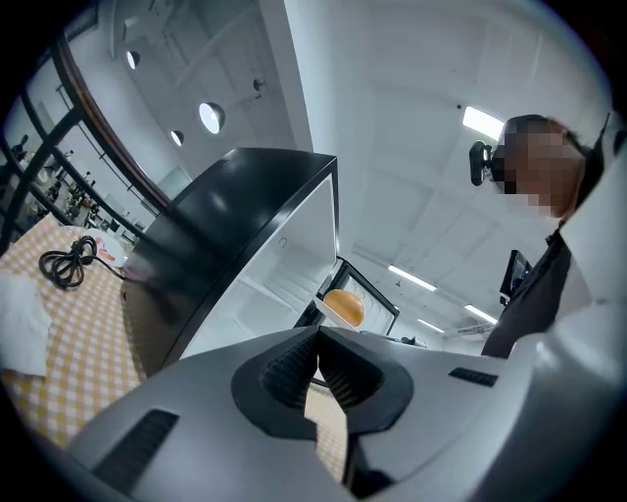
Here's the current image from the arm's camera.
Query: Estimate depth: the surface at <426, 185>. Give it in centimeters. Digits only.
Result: 213
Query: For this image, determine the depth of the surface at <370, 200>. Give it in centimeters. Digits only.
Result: 307
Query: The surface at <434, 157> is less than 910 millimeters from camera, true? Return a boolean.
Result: False
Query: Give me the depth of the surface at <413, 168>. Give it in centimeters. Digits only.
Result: 203
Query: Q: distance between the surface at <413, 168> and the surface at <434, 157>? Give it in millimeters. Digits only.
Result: 392
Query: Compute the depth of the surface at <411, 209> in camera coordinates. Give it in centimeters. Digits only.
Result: 266
